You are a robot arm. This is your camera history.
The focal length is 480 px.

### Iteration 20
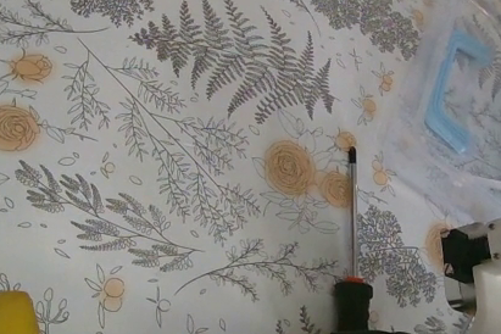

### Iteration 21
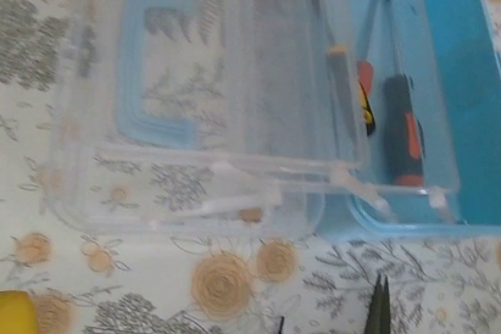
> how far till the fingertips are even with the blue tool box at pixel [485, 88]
29.2 centimetres.
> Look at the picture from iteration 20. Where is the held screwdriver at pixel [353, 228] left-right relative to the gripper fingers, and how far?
Right 6.1 centimetres.
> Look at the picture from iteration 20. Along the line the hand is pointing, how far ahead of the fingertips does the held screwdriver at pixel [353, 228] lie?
20.8 centimetres.
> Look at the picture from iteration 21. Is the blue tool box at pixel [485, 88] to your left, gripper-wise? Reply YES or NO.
NO.
